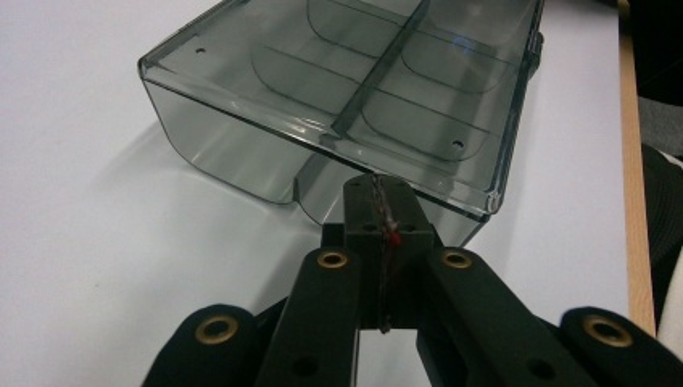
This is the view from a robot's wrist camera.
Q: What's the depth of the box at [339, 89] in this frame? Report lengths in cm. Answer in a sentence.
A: The depth is 18.8 cm.
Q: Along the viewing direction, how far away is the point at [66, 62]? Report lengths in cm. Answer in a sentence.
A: It's roughly 18.2 cm from the lens.
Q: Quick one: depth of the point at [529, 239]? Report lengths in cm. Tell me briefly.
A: Depth: 14.8 cm.
